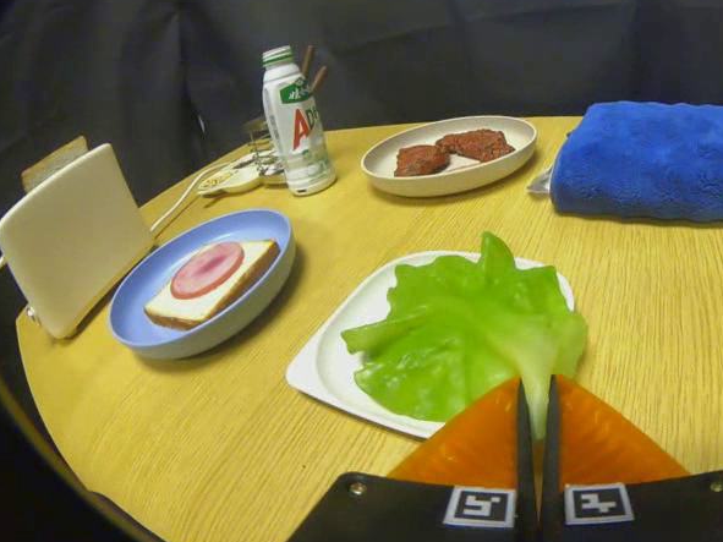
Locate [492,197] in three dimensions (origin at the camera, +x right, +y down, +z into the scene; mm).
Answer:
(125, -82, 367)

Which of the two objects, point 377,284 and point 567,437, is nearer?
point 567,437

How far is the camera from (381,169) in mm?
487

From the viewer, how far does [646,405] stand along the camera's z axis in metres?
0.13

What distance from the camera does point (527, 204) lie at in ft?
1.09

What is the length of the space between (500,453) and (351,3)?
0.89 meters

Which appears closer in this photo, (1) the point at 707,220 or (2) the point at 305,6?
(1) the point at 707,220

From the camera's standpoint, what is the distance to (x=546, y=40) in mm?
515

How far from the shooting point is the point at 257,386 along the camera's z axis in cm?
24.7

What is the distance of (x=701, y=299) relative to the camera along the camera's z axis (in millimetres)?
164

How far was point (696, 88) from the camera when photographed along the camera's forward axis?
414 mm

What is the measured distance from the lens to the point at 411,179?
0.37 metres

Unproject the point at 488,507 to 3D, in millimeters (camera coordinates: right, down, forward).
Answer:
(19, 57, 67)

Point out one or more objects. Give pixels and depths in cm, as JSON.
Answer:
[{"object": "white tray", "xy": [327, 362], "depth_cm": 23.0}]

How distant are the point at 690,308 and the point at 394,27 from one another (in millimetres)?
766

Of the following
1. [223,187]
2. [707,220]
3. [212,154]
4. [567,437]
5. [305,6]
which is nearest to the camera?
[567,437]

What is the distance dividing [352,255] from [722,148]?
32.0cm

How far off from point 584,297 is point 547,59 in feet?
1.86
